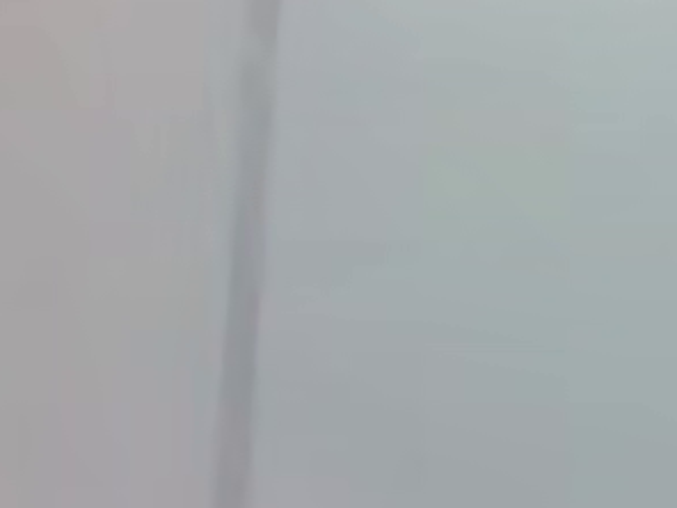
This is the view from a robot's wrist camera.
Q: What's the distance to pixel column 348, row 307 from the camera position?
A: Around 33.5 inches.
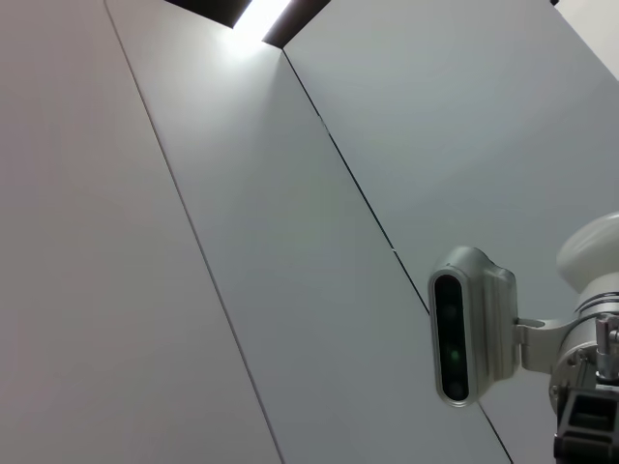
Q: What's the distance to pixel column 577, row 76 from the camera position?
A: Around 29.8 inches.
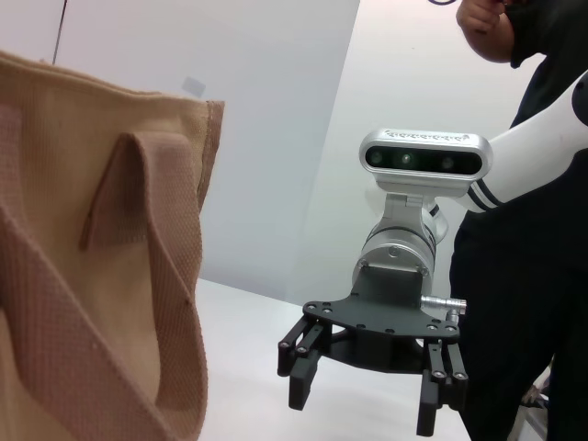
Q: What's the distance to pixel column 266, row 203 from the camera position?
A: Around 31.5 inches.
